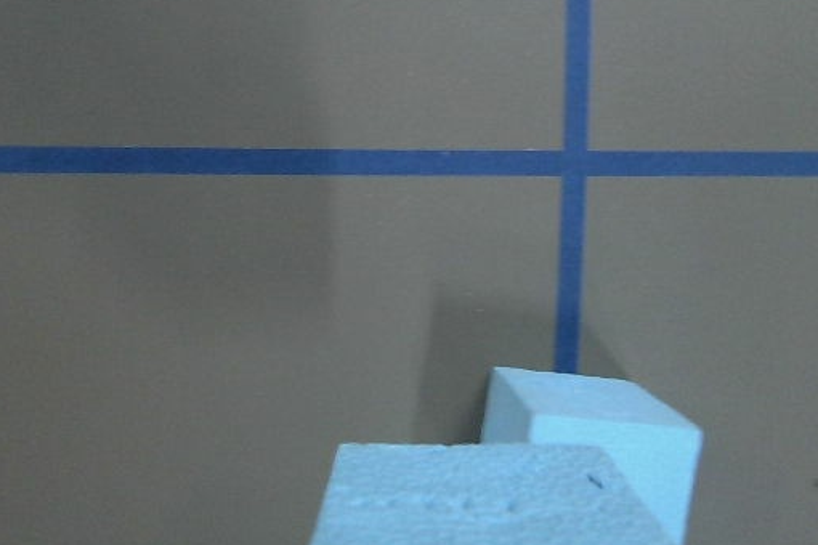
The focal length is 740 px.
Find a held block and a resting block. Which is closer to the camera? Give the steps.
Held block: pixel (493, 532), depth ≈ 11.7 cm
Resting block: pixel (597, 433), depth ≈ 23.8 cm
Comparison: 11.7 < 23.8
Closer: held block
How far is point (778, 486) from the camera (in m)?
0.315
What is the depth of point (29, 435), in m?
0.283
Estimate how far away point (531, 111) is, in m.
0.291
